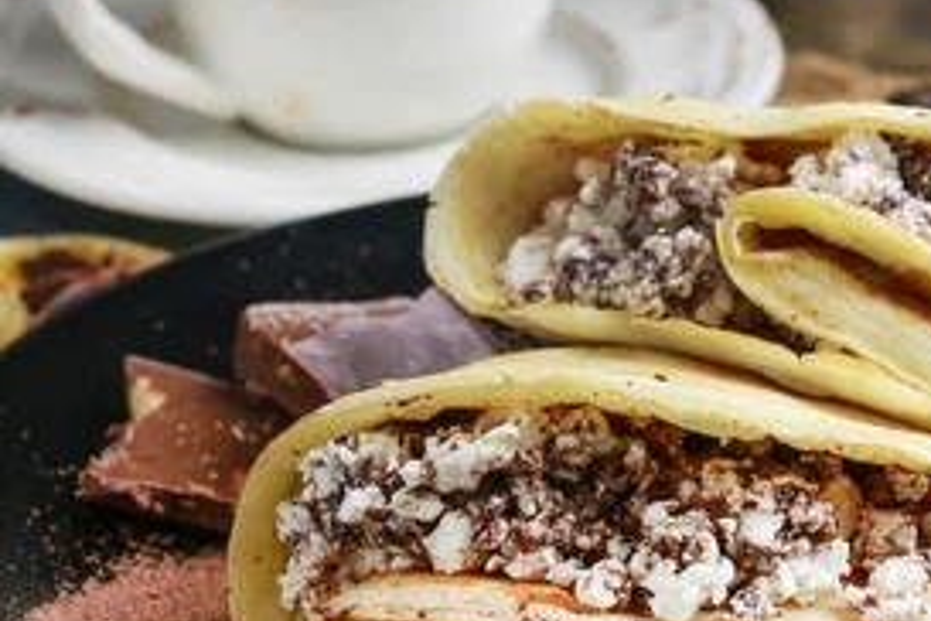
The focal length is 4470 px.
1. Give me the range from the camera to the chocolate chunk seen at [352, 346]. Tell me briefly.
Around 64.9 cm.
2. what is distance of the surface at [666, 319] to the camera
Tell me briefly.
Somewhere near 62.6 cm.
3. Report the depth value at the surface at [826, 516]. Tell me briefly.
Depth: 60.1 cm.
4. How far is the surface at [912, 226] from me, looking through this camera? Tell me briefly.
62.1 cm from the camera.
